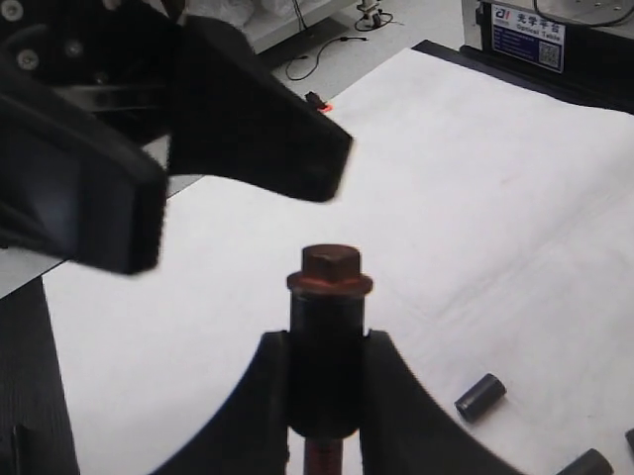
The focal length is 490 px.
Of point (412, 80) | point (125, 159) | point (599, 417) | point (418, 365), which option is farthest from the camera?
point (412, 80)

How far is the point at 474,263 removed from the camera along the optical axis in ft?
1.449

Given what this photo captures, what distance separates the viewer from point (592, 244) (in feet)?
1.372

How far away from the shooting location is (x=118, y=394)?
0.461 metres

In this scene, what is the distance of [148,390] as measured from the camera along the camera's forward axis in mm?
455

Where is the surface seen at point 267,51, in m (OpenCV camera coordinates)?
(-0.302, -0.943, 2.792)

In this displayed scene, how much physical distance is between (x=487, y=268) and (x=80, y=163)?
15.66 inches

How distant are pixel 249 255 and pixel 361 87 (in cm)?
31.3

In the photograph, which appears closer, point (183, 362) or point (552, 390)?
point (552, 390)

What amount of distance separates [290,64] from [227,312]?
2281 mm

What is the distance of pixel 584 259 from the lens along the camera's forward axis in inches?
16.20

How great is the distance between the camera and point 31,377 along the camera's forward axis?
1.669 ft

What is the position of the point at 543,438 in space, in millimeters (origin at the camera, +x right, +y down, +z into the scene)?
(151, 151, 332)

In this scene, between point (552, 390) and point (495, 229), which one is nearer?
point (552, 390)

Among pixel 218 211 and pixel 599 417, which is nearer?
pixel 599 417

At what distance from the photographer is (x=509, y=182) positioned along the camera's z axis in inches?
19.41

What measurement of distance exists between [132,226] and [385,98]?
1.980 ft

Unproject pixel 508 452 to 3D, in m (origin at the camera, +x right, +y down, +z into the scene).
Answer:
(0.127, 0.160, 0.332)

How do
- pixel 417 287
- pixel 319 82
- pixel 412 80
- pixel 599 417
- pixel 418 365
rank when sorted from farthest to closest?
pixel 319 82, pixel 412 80, pixel 417 287, pixel 418 365, pixel 599 417

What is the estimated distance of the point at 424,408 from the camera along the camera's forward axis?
0.082 metres

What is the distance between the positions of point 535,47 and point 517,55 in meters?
0.038

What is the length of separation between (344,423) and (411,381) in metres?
0.023

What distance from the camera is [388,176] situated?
554mm
